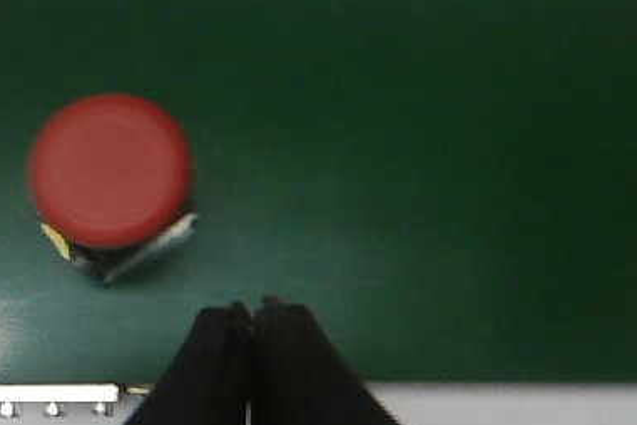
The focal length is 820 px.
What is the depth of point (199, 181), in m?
0.270
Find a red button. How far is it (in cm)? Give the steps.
Pixel: (111, 159)
Edges: (30, 171), (189, 171)
Apparent size = 189 − 30 = 159 px
Physical size ≈ 4.3 cm
Depth = focal length × physical size / apparent size = 820 × 4.3 / 159 = 22.2 cm
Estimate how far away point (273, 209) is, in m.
0.270
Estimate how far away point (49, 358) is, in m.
0.251
